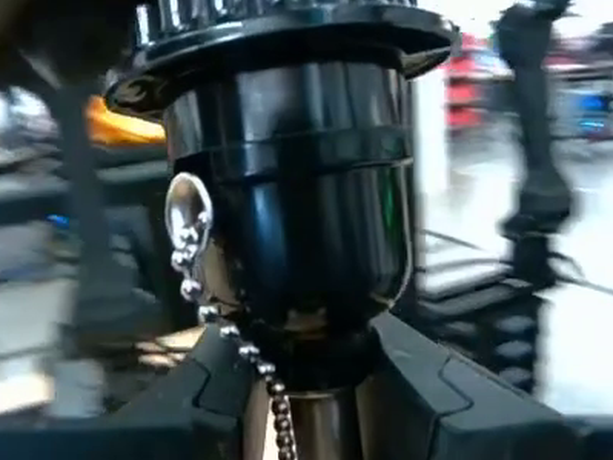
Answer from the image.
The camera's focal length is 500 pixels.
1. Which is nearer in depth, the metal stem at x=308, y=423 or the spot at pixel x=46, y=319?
The metal stem at x=308, y=423.
